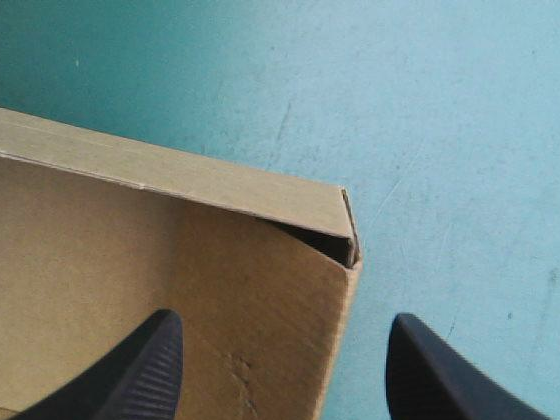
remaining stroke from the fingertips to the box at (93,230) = 15.7 cm.
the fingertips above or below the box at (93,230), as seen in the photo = Below.
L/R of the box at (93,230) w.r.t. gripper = Left.
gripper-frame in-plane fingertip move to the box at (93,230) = Left: 10.8 cm, then down: 3.4 cm.
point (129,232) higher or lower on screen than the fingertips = Higher.
